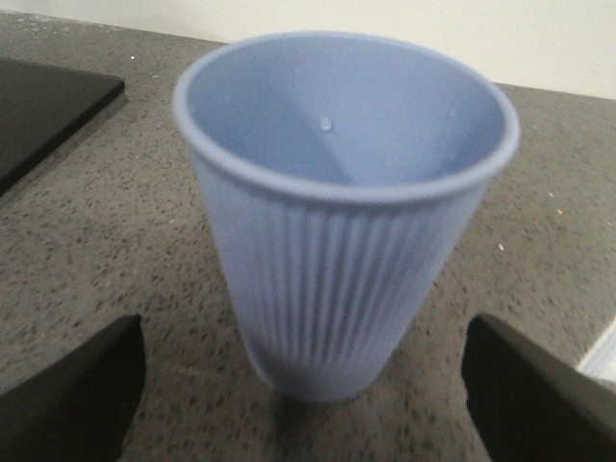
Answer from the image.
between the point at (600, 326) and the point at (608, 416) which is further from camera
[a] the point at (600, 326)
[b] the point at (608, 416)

[a] the point at (600, 326)

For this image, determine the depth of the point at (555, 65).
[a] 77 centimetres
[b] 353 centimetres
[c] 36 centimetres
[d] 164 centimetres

[c] 36 centimetres

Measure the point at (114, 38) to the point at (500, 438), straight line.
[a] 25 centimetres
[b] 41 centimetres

[b] 41 centimetres

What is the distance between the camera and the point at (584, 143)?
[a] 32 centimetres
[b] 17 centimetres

[a] 32 centimetres

